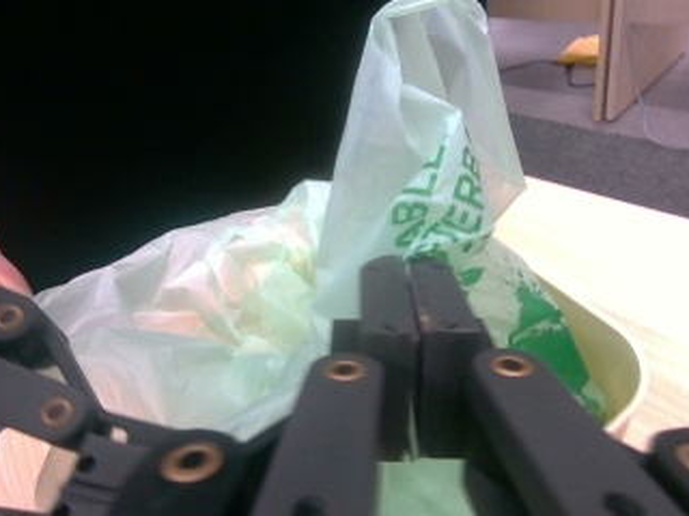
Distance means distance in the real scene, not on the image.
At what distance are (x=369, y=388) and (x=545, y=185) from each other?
44.4cm

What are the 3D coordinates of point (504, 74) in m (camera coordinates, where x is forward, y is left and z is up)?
(2.034, -0.706, 0.809)

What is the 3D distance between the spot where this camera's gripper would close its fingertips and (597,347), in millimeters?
109

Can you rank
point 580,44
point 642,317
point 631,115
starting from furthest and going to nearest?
point 580,44
point 631,115
point 642,317

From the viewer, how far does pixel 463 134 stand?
0.126 meters

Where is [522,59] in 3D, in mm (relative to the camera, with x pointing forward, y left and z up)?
(2090, -805, 902)

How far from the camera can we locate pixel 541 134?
1624 millimetres

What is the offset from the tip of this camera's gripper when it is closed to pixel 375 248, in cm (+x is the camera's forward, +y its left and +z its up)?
(2.4, 0.3, 1.2)

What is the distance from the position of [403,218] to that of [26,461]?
421mm

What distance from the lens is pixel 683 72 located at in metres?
1.653

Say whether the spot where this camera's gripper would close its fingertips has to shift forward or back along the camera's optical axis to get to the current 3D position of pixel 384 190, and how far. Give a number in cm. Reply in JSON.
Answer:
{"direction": "forward", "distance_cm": 2.1}

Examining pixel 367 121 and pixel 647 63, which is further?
pixel 647 63

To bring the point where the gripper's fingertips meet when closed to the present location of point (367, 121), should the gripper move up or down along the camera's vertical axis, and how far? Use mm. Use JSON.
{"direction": "up", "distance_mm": 45}

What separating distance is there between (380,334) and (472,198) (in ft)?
0.219

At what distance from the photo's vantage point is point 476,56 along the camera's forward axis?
0.447 ft

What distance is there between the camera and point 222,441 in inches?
2.49

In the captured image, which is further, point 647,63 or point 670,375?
point 647,63

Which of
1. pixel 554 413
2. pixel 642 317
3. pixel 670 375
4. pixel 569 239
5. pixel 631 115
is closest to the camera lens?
pixel 554 413

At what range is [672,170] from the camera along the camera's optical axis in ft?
4.297

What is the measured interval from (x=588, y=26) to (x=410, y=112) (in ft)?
8.319

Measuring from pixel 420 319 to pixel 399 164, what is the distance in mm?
58

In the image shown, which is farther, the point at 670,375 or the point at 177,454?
the point at 670,375

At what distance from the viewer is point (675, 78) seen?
5.371 feet

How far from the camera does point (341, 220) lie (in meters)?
0.141

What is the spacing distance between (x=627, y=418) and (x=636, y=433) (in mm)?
160

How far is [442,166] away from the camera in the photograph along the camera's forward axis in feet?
0.415

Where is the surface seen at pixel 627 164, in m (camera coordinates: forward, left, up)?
(1.378, -0.853, 0.282)
